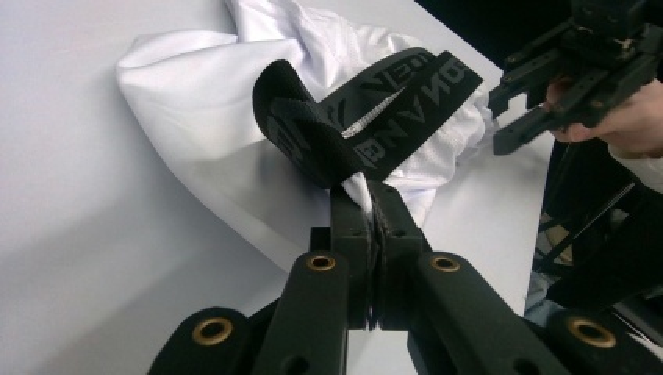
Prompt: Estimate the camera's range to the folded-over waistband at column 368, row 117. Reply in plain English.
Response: The camera is separated from the folded-over waistband at column 368, row 117 by 22.5 centimetres.

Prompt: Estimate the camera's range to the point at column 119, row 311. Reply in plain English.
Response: The camera is separated from the point at column 119, row 311 by 12.7 centimetres.

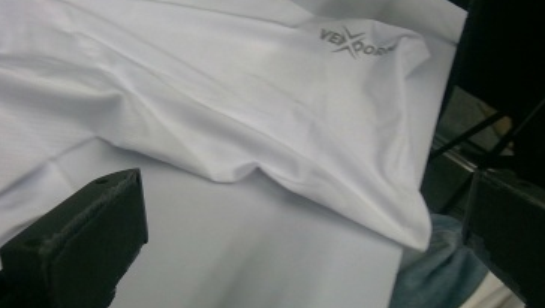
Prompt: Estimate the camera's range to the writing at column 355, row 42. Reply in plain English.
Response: The camera is separated from the writing at column 355, row 42 by 27.4 centimetres.

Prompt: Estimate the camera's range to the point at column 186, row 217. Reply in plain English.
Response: The camera is separated from the point at column 186, row 217 by 16.2 centimetres.

